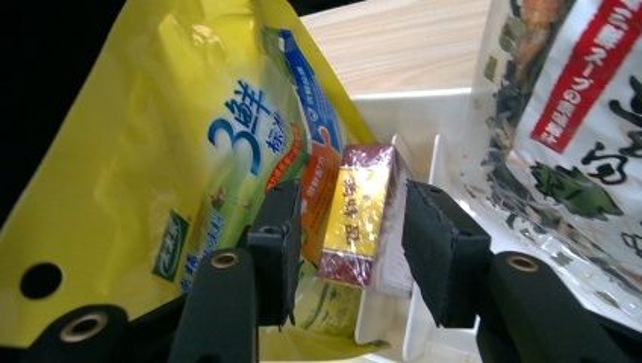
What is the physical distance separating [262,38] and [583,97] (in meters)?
0.11

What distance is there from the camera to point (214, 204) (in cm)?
11.0

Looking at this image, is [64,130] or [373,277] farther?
[373,277]

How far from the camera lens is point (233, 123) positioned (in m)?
0.12

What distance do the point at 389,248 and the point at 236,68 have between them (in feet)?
0.30

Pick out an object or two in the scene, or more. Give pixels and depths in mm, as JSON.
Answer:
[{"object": "small yellow packet", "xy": [358, 217], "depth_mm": 129}, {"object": "yellow pouch", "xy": [150, 174], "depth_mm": 85}]

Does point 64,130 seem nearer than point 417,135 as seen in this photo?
Yes

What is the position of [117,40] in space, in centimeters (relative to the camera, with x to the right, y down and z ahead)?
(-5.2, -3.6, 8.3)

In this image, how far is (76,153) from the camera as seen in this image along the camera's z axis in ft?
0.22

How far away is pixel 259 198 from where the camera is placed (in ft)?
0.41

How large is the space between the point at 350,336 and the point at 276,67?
14.4 centimetres

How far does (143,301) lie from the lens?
0.08m

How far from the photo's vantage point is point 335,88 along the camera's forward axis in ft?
0.60

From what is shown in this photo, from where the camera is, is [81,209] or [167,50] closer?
[81,209]

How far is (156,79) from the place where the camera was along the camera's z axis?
0.09m

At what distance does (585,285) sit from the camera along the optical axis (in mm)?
167

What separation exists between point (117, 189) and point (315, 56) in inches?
5.04

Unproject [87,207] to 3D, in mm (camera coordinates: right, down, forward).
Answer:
(-48, 6, 67)
